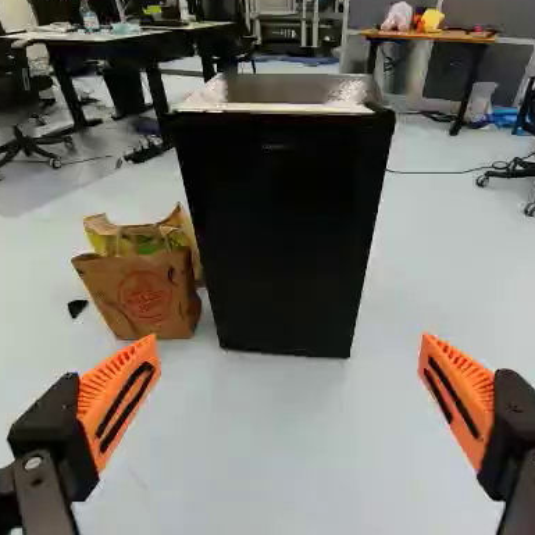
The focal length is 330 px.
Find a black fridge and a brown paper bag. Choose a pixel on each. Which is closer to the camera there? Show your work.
Black fridge: at (284, 221), depth ≈ 78.2 cm
Brown paper bag: at (143, 289), depth ≈ 109.8 cm
Comparison: 78.2 < 109.8
Closer: black fridge
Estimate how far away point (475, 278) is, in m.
1.411
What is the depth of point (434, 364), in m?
0.162
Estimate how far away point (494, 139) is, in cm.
267.7
